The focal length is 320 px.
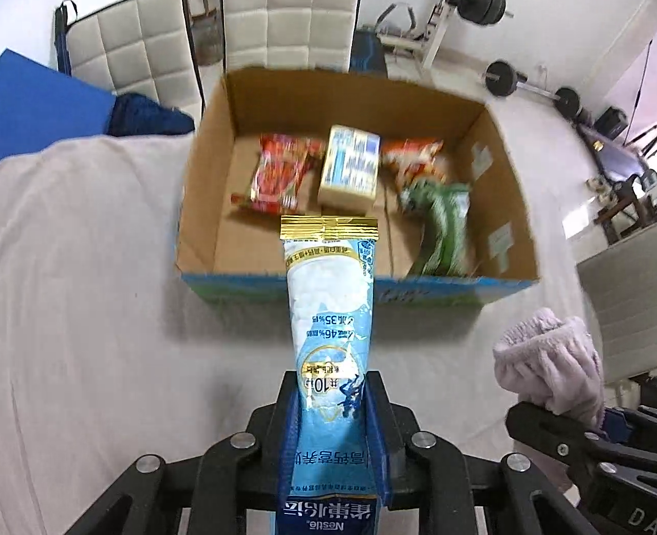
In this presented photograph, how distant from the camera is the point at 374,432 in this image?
0.081 meters

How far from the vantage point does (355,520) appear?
88 mm

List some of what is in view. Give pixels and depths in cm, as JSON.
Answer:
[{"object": "box", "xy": [506, 204], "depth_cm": 31.6}, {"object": "blue packet", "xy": [331, 318], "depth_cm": 11.2}]

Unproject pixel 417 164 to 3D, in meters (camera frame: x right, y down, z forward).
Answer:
(0.105, -0.124, 0.353)

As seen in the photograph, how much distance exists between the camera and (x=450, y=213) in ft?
1.050

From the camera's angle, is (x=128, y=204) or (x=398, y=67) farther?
(x=398, y=67)

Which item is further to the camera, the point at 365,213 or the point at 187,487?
the point at 365,213

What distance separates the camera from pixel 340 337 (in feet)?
0.358

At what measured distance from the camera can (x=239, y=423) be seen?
0.279 meters

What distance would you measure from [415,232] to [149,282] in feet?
1.053

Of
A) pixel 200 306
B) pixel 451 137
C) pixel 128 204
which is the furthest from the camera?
pixel 451 137

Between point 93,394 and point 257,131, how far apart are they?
39.1cm

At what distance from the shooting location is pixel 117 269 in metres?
0.318

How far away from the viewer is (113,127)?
66.6 centimetres

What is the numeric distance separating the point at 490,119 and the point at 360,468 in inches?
16.05

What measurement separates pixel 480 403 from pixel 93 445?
0.452 metres

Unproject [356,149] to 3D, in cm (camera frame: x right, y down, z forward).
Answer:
(3.3, -13.9, 35.3)

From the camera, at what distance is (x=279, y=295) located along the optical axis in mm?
294
